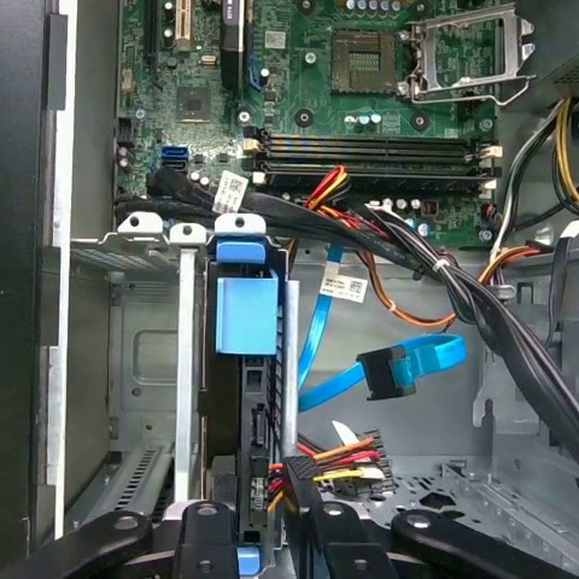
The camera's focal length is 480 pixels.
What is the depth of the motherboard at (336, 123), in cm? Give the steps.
True size ≈ 24.0 cm
Opposite edges: (118, 123), (495, 123)
Size in pixels = 495 - 118 = 377 px
Depth = focal length × true size / size in pixels = 480 × 24.0 / 377 = 30.6 cm
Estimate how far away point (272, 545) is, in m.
0.167
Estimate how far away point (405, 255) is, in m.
0.251
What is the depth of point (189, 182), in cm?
24.1
